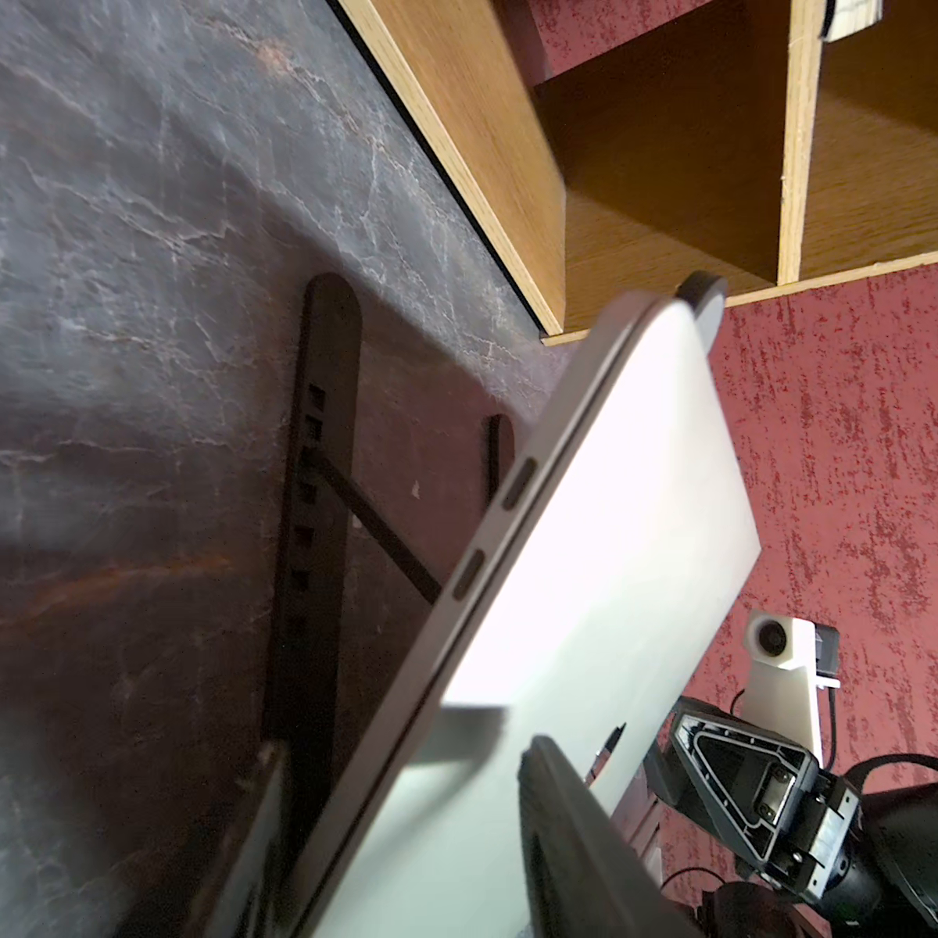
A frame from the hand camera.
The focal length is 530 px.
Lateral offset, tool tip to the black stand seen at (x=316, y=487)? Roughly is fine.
3 cm to the left
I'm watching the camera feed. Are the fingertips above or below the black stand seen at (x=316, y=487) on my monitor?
Below
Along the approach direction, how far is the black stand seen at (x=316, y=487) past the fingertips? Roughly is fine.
Around 10 cm
